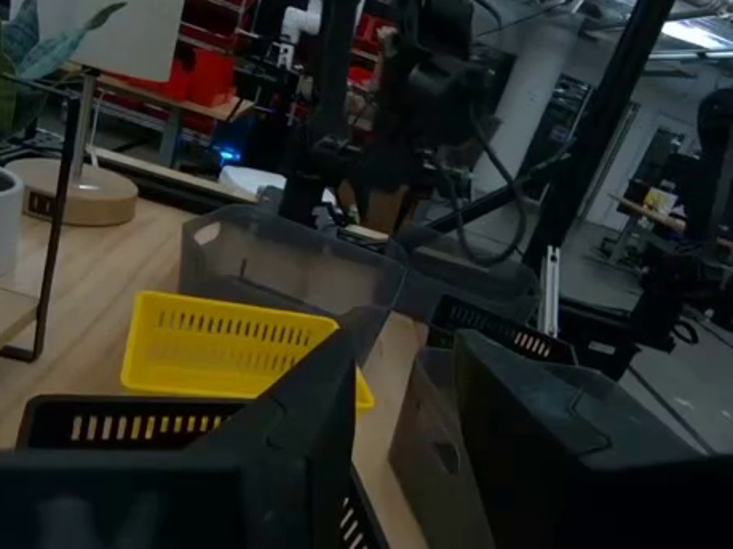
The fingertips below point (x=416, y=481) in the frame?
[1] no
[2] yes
1

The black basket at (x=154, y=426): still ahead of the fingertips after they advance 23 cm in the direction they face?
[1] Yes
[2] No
2

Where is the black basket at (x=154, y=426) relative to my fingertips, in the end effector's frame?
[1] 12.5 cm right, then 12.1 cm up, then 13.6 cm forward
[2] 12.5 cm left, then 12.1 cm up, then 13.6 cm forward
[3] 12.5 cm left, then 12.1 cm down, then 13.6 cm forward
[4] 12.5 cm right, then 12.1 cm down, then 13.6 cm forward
3

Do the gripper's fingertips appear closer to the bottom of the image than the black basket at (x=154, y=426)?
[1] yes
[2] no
2

